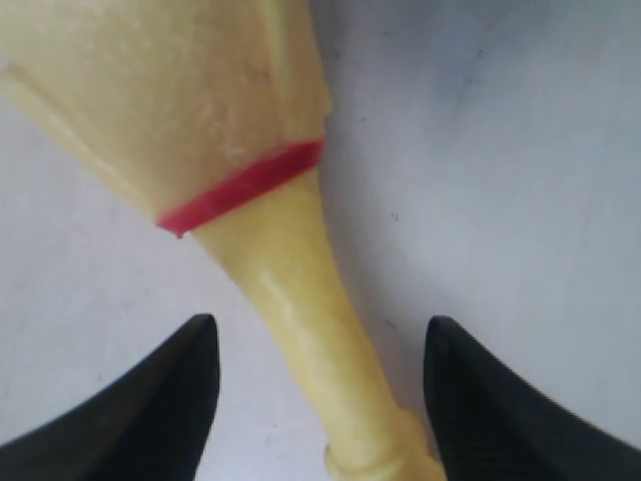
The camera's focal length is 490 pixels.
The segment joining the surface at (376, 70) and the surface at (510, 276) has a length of 89 millimetres.
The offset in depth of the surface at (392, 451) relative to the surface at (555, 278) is -43 millimetres.
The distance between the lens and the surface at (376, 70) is 172 millimetres.
